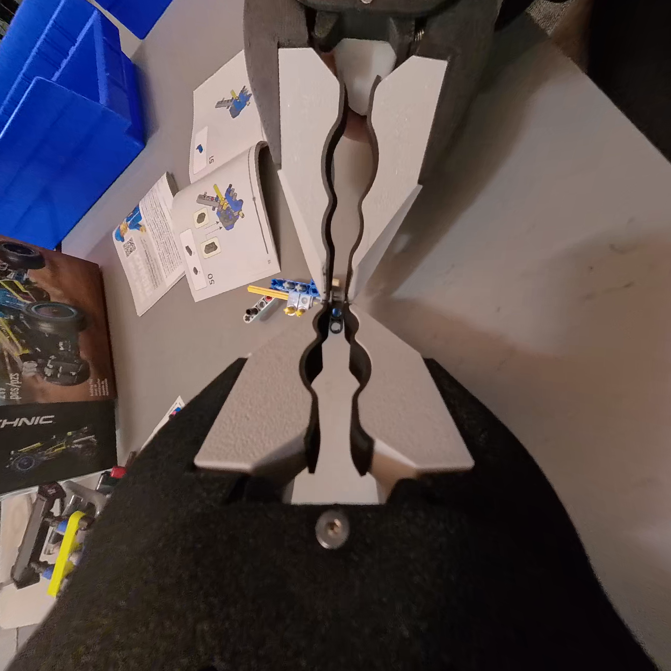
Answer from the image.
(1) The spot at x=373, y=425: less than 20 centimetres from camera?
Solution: yes
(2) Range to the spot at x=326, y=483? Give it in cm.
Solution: Its depth is about 18.4 centimetres.
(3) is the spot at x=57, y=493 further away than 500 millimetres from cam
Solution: no
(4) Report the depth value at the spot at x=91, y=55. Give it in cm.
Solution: It's 40.1 centimetres away.
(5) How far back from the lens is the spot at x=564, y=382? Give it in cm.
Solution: 13.6 centimetres, roughly.
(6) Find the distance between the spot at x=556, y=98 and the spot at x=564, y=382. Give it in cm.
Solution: 15.5 centimetres or so.
